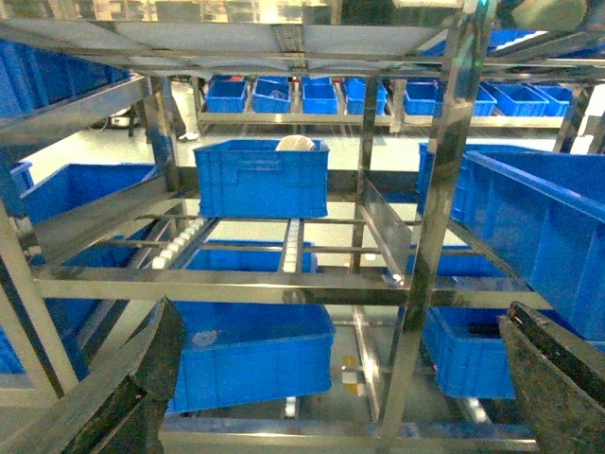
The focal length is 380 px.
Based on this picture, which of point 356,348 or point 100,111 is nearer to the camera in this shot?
point 100,111

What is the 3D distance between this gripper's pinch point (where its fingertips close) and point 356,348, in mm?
1211

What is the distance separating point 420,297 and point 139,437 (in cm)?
58.0

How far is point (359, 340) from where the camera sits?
123.6 centimetres

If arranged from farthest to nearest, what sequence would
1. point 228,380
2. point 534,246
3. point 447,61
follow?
point 228,380 → point 534,246 → point 447,61

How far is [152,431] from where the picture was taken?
0.085 meters

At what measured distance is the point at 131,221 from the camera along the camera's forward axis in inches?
38.35

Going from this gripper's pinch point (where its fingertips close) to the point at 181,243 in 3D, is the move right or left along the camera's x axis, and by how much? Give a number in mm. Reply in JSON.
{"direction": "left", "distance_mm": 271}

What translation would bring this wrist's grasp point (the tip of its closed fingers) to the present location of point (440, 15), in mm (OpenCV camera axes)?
(138, -273, 330)

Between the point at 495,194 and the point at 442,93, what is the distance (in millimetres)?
322

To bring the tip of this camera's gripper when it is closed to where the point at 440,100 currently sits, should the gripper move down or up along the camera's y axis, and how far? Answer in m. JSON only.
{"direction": "up", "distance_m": 0.201}

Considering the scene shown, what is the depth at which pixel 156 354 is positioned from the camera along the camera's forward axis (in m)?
0.085

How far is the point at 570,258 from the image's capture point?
0.518m

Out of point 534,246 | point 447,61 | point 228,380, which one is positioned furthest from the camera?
point 228,380

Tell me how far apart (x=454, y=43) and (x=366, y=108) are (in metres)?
0.719

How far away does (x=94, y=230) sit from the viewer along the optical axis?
0.856 m

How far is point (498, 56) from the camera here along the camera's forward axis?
0.696 m

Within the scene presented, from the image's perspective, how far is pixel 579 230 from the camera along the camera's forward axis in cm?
49.9

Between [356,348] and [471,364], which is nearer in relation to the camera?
[471,364]

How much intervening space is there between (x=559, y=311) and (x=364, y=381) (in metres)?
0.744

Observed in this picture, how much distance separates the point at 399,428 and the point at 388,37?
0.778 meters

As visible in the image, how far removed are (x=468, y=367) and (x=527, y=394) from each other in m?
0.915

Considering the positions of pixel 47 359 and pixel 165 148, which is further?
pixel 165 148

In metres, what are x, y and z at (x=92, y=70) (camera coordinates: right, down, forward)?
(-0.521, -0.398, 0.913)

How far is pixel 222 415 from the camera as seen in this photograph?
1054 millimetres

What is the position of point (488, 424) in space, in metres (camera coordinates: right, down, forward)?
(0.405, 0.428, 0.865)

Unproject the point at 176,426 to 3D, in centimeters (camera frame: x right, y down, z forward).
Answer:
(-29.9, 42.6, 85.5)
